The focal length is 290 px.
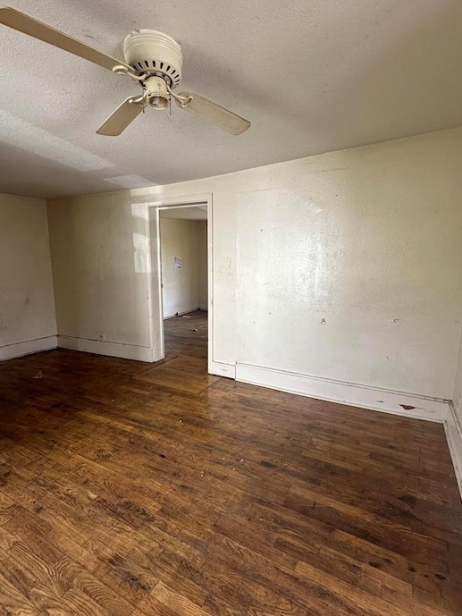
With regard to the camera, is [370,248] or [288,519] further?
[370,248]

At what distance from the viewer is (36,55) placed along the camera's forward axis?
4.50ft

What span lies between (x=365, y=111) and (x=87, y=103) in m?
1.73

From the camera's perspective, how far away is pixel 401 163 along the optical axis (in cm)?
233

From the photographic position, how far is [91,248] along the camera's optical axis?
14.5ft

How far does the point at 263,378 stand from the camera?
129 inches

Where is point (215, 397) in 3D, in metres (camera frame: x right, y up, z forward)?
(-0.15, -0.93, 3.04)

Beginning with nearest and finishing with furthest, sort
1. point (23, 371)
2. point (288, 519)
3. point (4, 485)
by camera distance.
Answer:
point (288, 519), point (4, 485), point (23, 371)

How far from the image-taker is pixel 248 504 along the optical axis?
1687 mm

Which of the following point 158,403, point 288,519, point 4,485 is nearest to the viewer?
point 288,519

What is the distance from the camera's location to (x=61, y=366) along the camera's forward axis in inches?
161

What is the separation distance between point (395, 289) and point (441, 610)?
2018mm

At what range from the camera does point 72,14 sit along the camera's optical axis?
116 cm

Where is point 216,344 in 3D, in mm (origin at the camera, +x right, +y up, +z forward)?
(-165, -453, 3578)

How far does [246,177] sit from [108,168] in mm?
1432

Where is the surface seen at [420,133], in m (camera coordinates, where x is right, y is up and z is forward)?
(1.50, 1.37, 2.23)

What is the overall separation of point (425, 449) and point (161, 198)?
3753mm

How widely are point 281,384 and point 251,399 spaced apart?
393mm

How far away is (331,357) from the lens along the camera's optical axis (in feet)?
9.33

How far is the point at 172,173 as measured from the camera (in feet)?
10.5

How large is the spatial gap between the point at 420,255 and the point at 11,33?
2808 mm

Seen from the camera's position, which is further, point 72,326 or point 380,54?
point 72,326
